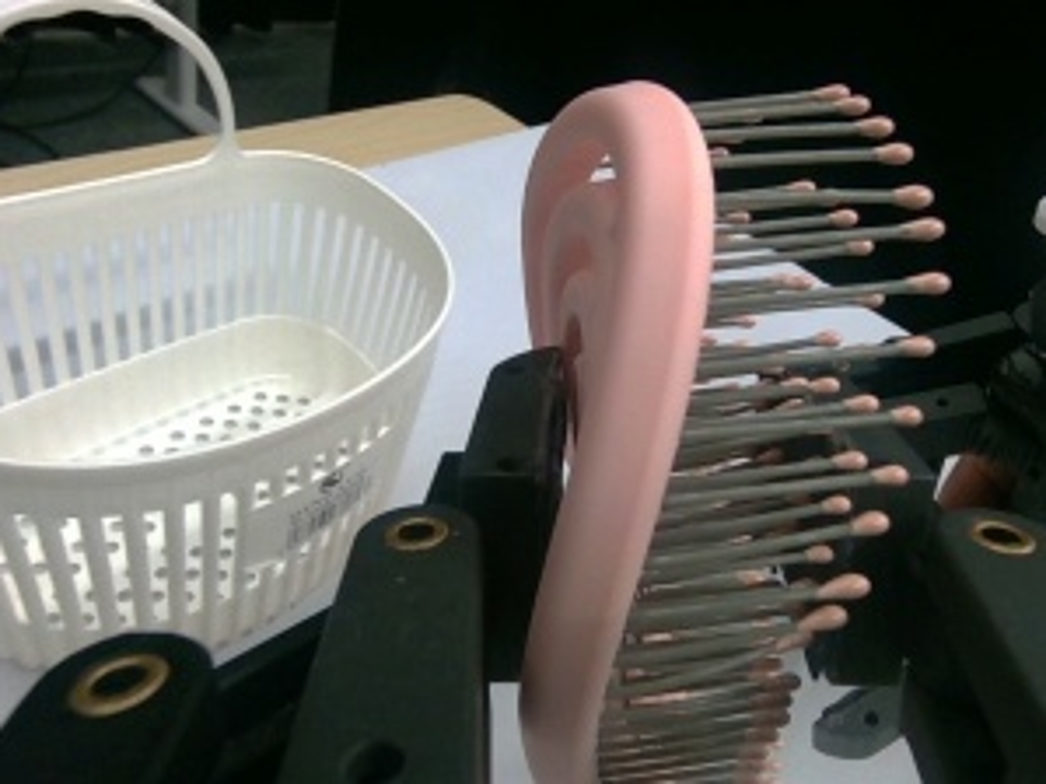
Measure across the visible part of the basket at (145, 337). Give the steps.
True size ≈ 17.9 cm
Edge pixels: (30, 662), (215, 60)
Size in pixels = √((215 - 30)² + (662 - 60)²) = 630 px
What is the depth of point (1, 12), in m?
0.177
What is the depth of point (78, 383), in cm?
24.9
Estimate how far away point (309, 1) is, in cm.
221.3
